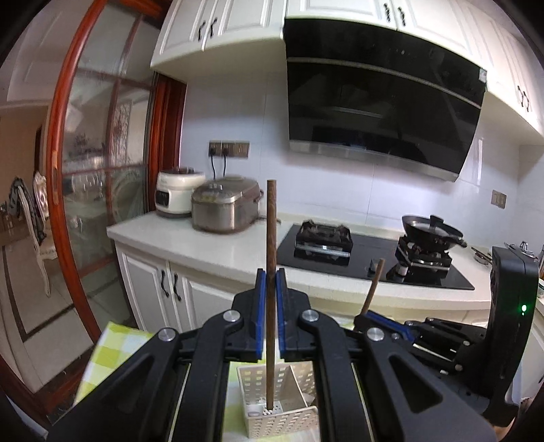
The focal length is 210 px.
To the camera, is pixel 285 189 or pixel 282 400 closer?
pixel 282 400

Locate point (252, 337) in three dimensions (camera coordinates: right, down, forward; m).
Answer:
(-0.007, 0.043, 0.072)

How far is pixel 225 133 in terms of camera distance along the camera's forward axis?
1109mm

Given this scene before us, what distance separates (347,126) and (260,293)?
2.914 feet

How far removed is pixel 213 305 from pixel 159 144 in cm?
103.7

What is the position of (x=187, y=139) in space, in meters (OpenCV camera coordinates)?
(-0.533, -0.534, 1.179)

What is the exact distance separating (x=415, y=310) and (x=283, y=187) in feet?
2.803

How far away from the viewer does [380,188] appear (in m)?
0.967

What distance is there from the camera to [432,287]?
51.4 centimetres

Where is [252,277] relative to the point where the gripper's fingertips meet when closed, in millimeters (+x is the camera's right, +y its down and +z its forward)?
(-55, 118, 456)

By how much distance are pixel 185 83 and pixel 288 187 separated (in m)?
0.969

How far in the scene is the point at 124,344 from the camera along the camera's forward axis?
338 mm

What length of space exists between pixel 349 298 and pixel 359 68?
0.814 meters

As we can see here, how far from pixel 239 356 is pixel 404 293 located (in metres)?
0.607

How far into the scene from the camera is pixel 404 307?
1.631 feet

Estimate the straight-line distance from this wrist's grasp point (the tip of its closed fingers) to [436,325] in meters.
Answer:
0.165

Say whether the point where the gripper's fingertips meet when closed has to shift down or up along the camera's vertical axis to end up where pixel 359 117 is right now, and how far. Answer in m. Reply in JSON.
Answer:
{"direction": "up", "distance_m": 0.477}

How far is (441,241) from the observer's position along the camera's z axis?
572 millimetres

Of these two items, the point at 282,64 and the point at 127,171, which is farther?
the point at 127,171

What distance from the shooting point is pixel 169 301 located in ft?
2.513

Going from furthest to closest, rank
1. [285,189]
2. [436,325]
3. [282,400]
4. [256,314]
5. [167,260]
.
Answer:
[285,189] → [167,260] → [282,400] → [436,325] → [256,314]

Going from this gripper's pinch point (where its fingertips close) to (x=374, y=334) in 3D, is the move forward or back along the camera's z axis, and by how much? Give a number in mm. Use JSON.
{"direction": "back", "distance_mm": 65}

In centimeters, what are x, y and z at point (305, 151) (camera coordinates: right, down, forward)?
(16.2, -34.6, 95.0)

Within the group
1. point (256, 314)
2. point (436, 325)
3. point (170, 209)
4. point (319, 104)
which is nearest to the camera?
point (256, 314)

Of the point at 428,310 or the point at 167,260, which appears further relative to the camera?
the point at 167,260

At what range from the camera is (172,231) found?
2.729ft

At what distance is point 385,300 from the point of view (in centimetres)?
49.7
